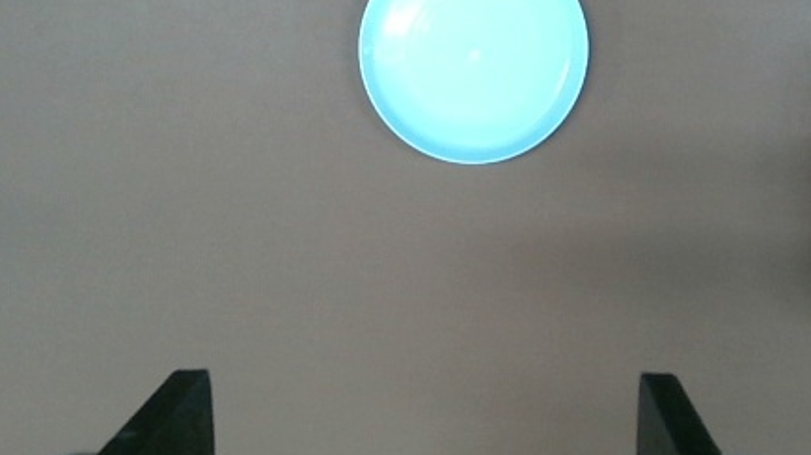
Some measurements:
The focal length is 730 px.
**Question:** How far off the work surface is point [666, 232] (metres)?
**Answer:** 0.000 m

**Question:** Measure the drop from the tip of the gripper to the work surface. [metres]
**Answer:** 0.452 m

